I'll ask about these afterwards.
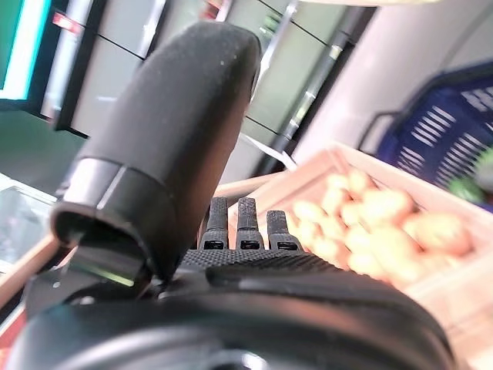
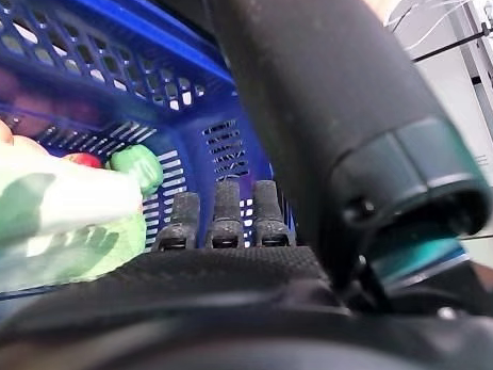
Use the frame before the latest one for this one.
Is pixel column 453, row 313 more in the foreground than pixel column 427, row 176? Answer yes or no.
Yes.
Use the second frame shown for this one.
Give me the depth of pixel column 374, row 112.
5.4 centimeters.
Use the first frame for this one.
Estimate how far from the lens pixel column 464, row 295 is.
It's 24.5 centimeters away.
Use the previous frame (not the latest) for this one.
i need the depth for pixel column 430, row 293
Its depth is about 24.7 centimeters.
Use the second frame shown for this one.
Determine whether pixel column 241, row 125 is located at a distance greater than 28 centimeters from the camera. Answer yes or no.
Yes.
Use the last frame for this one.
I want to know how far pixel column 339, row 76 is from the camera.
Its depth is about 5.8 centimeters.
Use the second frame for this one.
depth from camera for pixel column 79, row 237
Somewhere near 41.3 centimeters.
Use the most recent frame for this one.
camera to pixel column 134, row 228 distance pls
Roughly 46.9 centimeters.
